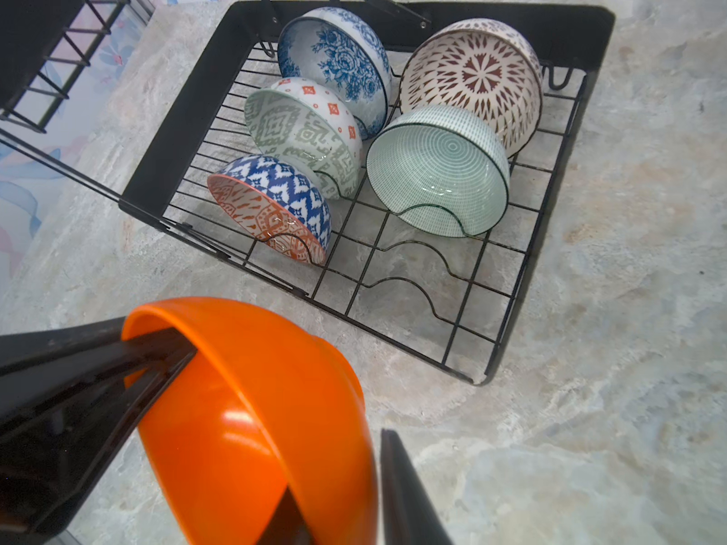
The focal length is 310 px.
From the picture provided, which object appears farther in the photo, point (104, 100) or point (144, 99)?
point (104, 100)

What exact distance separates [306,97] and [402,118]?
0.255ft

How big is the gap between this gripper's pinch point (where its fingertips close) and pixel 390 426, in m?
0.185

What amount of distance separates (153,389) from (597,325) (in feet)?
0.957

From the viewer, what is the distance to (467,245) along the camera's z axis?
285 mm

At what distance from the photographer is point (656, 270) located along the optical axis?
0.242 metres

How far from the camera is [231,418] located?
136 millimetres

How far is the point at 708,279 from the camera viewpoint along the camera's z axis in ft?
0.763

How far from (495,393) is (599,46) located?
26.9 cm

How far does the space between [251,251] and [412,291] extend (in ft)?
0.621

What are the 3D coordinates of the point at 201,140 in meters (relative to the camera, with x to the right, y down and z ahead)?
(-0.210, -0.159, 0.388)

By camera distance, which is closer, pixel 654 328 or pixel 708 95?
pixel 654 328

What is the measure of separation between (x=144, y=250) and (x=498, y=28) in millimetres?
445

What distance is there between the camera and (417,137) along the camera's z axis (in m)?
0.240

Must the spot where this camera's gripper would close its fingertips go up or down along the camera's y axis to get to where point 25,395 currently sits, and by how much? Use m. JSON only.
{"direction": "up", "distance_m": 0.017}

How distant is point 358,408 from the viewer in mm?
86

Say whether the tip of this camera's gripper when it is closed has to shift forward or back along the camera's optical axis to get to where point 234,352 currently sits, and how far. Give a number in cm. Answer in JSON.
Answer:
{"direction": "back", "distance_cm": 2.4}

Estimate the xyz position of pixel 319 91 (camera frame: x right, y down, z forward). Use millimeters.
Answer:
(-35, -131, 237)

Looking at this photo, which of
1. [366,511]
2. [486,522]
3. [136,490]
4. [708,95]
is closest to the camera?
[366,511]

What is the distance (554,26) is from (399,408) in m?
0.331

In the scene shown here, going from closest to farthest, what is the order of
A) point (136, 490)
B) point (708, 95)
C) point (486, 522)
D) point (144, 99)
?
1. point (486, 522)
2. point (708, 95)
3. point (136, 490)
4. point (144, 99)

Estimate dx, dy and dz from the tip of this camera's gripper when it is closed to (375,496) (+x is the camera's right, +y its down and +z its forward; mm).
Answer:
(7, 4, -15)

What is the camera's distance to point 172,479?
0.127 metres

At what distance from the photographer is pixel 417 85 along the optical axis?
0.888 ft

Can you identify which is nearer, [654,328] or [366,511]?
[366,511]

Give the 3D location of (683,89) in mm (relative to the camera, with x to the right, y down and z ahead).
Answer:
(275, -147, 273)

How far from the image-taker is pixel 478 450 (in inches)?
9.47
